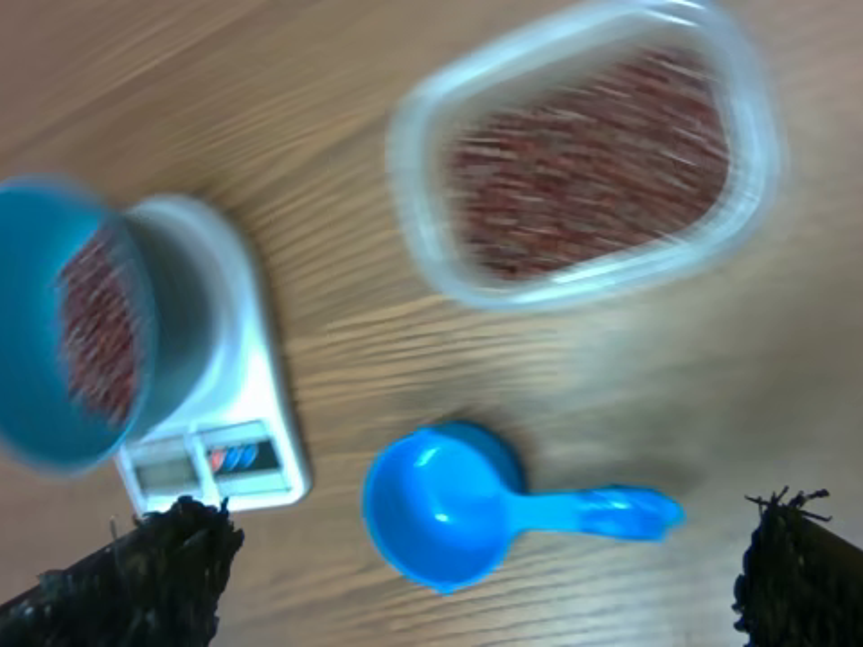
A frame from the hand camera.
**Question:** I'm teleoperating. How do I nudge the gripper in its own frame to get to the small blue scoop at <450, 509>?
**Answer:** 2.9 cm to the left / 18.4 cm down / 20.6 cm forward

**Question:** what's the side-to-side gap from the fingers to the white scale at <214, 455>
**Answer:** 19.6 cm to the left

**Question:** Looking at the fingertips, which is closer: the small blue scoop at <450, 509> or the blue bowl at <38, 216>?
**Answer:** The small blue scoop

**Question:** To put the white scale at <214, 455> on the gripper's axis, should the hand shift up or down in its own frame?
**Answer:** Down

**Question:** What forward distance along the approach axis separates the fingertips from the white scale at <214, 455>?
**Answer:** 25.5 cm

